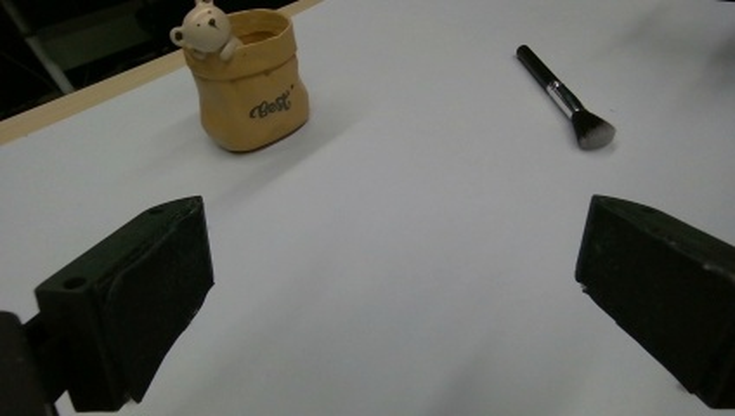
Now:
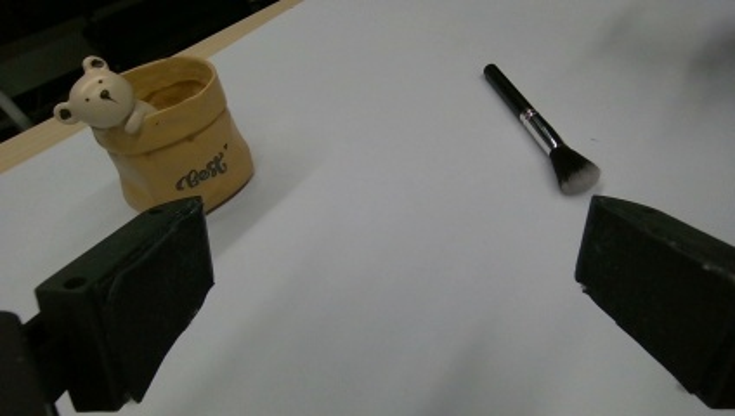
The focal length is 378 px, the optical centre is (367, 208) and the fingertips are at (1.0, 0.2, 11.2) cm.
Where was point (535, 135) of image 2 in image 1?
[558, 102]
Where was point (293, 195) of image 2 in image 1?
[342, 137]
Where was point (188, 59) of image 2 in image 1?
[267, 12]
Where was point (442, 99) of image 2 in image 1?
[478, 72]
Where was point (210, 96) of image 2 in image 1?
[285, 40]
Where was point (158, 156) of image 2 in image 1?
[240, 84]
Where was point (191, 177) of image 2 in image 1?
[262, 108]
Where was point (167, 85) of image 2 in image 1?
[245, 34]
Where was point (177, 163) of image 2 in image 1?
[254, 93]
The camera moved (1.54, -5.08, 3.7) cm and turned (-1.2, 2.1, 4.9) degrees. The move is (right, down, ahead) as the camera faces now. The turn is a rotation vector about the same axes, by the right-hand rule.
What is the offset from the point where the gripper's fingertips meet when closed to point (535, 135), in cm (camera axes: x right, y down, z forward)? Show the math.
Match in image 1: (558, 102)
Lens distortion: small
Without the rotation = (558, 102) rotated by (1.2, -2.1, -4.9) degrees = (532, 80)
Parallax in y = 80 - 135 = -55 px
Pixels from centre = 80 - 208 = -128 px
Depth = (focal length * move down - pixels from centre * move ahead) / parallax = (378 * (-5.08) - (-128) * 3.7) / (-55) = (-1920.24 - (-473.6)) / (-55) = -1446.64 / (-55) = 26.3 cm
Right of the camera = (x - centre x) * depth / focal length = (535 - 367) * 26.3 / 378 = 11.7 cm
Down from the camera = (y - centre y) * depth / focal length = (135 - 208) * 26.3 / 378 = -5.1 cm
From the fingertips = (right, down, depth) - fingertips = (11.7, -5.1, 26.3) - (1.0, 0.2, 11.2) = (10.7, -5.3, 15.1) cm
Would closing now pinch that exact spot? no
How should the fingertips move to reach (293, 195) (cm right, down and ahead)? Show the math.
Match in image 1: (342, 137)
Lens distortion: small
Without the rotation = (342, 137) rotated by (1.2, -2.1, -4.9) degrees = (322, 132)
Parallax in y = 132 - 195 = -63 px
Pixels from centre = 132 - 208 = -76 px
Depth = (focal length * move down - pixels from centre * move ahead) / parallax = (378 * (-5.08) - (-76) * 3.7) / (-63) = (-1920.24 - (-281.2)) / (-63) = -1639.04 / (-63) = 26.0 cm
Right of the camera = (x - centre x) * depth / focal length = (293 - 367) * 26.0 / 378 = -5.1 cm
Down from the camera = (y - centre y) * depth / focal length = (195 - 208) * 26.0 / 378 = -0.9 cm
From the fingertips = (right, down, depth) - fingertips = (-5.1, -0.9, 26.0) - (1.0, 0.2, 11.2) = (-6.1, -1.1, 14.8) cm
Would closing now pinch that exact spot? no
